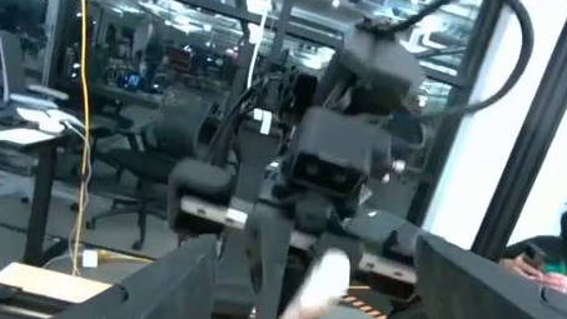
How far does pixel x=99, y=159 lie from the point of view of this shot? Tell me briefly.

About 2.87 m from the camera.

dist pixel x=207, y=45 to pixel x=164, y=8? Tell me briefly.

Straight line: 0.41 m.

How far away from the viewer does pixel x=164, y=8 sit? Answer in a sentence.

It's roughly 3.16 m from the lens.

